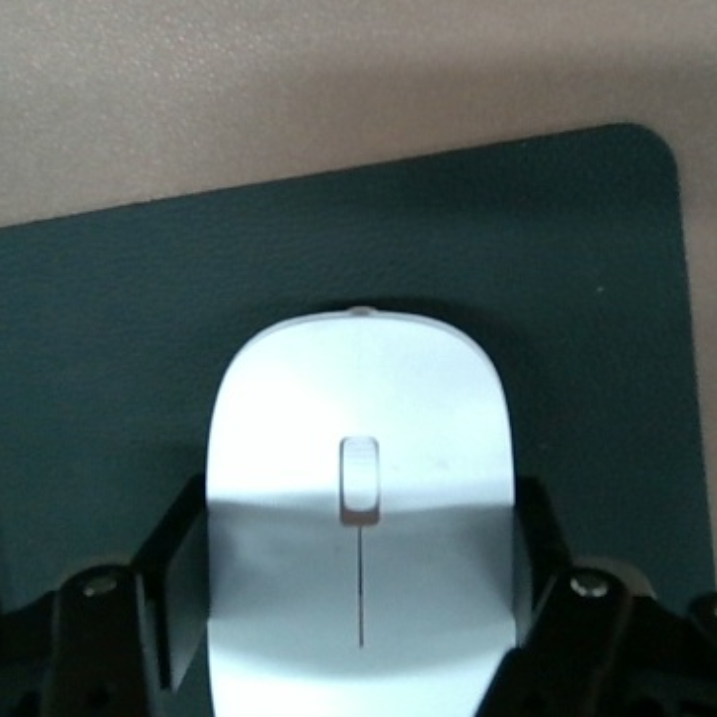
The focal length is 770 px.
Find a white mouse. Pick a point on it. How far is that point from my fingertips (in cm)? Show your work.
Where the fingertips would meet: pixel (365, 540), depth: about 16.4 cm
White mouse: pixel (360, 465), depth: about 13.6 cm
Forward = object depth - fingertip depth = 13.6 - 16.4 = -2.8 cm
Right of the fingertips: about 0.1 cm
Down from the fingertips: about -2.4 cm
Straight-line distance = sqrt(forward^2 + right^2 + down^2) = sqrt((-2.8)^2 + 0.1^2 + (-2.4)^2) = 3.7 cm
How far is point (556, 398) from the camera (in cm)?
16.1
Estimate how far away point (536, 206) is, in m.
0.154
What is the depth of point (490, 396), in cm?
13.9
